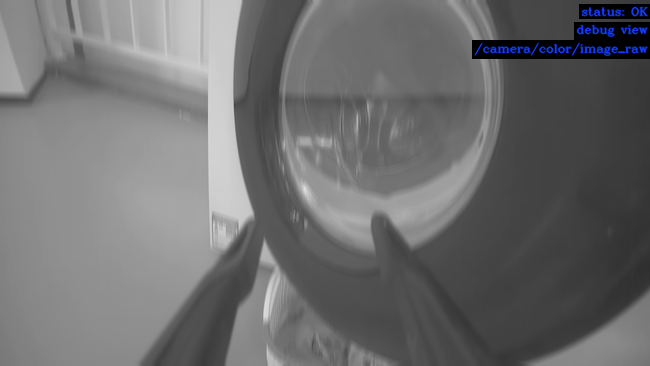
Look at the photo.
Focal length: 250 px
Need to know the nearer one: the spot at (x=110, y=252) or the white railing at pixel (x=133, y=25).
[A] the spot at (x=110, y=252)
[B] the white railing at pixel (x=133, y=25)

[A]

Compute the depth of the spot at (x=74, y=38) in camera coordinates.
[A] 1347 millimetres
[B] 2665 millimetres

[A]

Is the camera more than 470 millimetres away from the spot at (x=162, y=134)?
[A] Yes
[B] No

[A]

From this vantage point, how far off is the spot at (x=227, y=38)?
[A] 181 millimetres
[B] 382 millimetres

[B]

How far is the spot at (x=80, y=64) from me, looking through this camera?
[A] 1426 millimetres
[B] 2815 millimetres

[A]

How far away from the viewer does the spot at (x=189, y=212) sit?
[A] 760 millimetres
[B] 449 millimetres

[A]

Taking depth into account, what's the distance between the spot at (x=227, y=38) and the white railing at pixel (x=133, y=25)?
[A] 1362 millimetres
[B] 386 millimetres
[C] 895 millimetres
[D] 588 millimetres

[A]

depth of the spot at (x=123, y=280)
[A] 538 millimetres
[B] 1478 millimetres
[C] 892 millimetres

[A]

